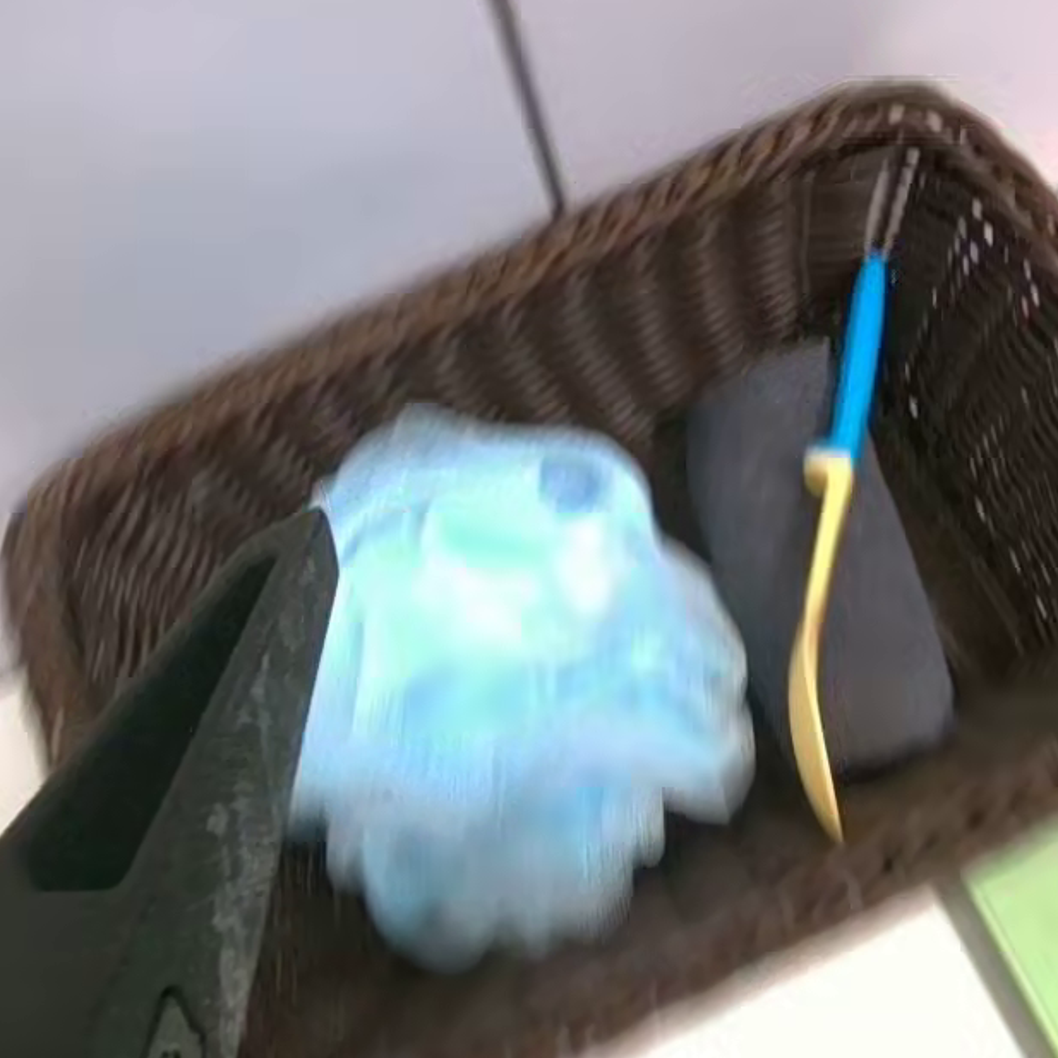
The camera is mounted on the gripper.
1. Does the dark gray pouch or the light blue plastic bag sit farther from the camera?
The dark gray pouch.
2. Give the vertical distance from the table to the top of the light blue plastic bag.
13.4 centimeters.
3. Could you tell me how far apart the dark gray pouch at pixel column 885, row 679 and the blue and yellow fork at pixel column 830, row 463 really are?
6.3 centimeters.
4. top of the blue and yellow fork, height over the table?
8.8 centimeters.
